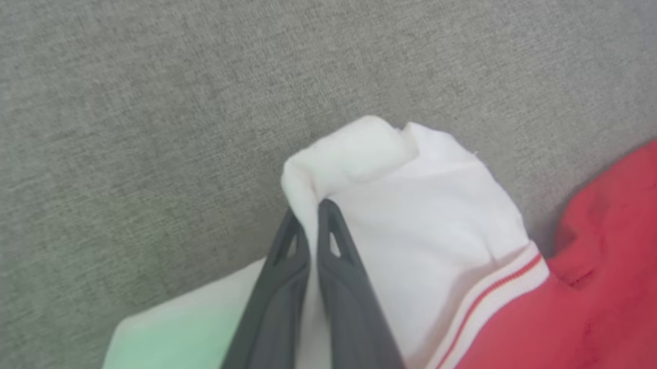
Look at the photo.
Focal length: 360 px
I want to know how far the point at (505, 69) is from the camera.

It's roughly 6.5 inches from the lens.

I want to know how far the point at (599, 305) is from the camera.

It's roughly 6.6 inches from the lens.

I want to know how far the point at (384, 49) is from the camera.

It's roughly 5.9 inches from the lens.

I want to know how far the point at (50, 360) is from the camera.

It's roughly 4.3 inches from the lens.

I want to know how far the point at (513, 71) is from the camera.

It's roughly 6.6 inches from the lens.

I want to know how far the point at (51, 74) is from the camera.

It's roughly 4.6 inches from the lens.

